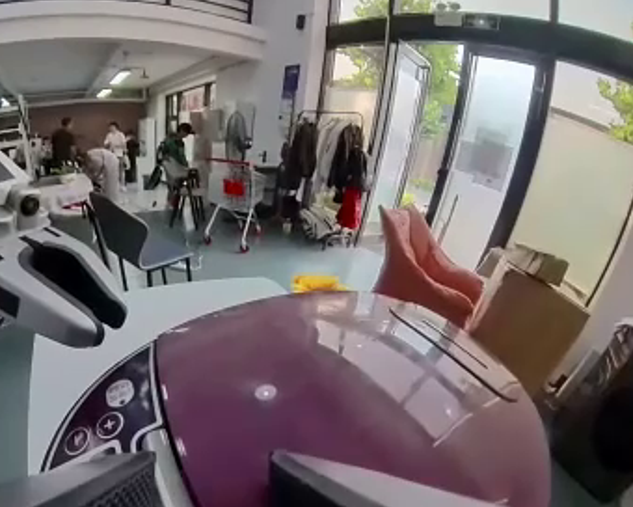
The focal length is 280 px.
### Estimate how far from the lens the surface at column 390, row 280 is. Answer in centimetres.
The camera is 171 cm from the surface at column 390, row 280.

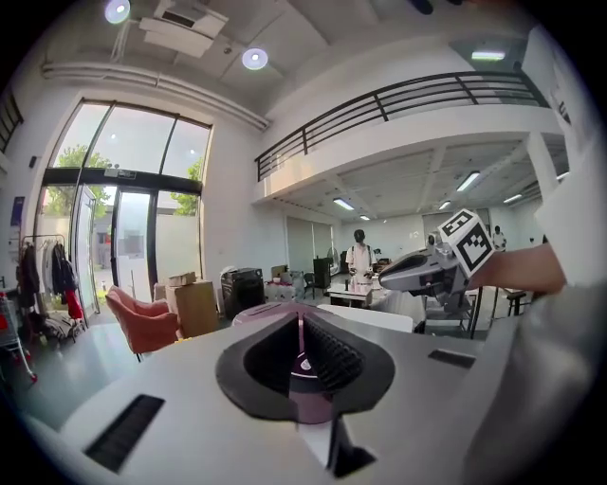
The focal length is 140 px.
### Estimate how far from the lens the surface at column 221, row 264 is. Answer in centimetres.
The camera is 282 cm from the surface at column 221, row 264.

